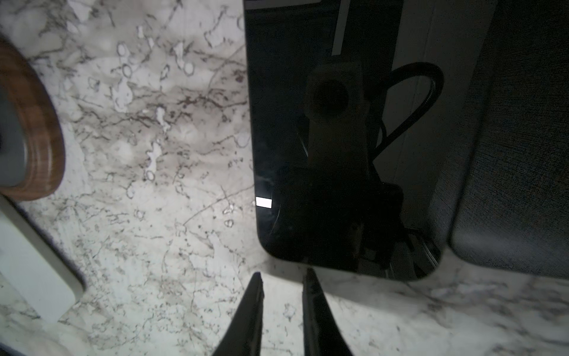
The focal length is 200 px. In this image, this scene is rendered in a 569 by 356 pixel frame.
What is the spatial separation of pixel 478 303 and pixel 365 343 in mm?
52

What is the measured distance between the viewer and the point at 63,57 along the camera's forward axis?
9.8 cm

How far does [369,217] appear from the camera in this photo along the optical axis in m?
0.080

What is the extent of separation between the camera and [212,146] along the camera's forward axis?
0.091 meters

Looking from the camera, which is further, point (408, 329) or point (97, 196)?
point (97, 196)

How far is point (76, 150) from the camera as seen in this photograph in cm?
11.3

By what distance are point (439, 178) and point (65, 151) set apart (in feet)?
0.615

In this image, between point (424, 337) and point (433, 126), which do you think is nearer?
point (433, 126)

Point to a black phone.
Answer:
[338, 138]

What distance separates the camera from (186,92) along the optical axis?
3.42 inches

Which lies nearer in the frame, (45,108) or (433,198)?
(433,198)

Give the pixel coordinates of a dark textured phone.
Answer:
(517, 123)

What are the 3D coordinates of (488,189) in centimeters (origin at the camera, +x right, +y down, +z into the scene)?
(7.1, 0.6, 6.6)

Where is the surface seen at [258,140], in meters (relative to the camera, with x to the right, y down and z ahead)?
(-0.008, -0.012, 0.084)

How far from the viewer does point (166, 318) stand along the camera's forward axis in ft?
0.446

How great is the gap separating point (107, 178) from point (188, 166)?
56 millimetres

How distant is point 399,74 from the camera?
0.215 feet

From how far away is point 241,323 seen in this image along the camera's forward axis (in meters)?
0.065

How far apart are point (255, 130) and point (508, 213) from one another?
9.2cm
